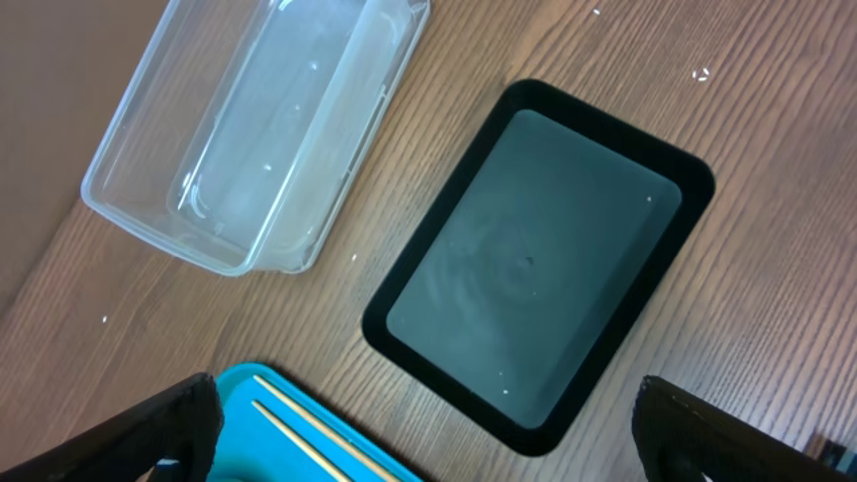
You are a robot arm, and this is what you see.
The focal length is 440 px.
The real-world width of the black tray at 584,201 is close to 20.2 cm.
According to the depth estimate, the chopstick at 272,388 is 41.6 cm from the camera.
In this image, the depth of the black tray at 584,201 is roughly 38.5 cm.
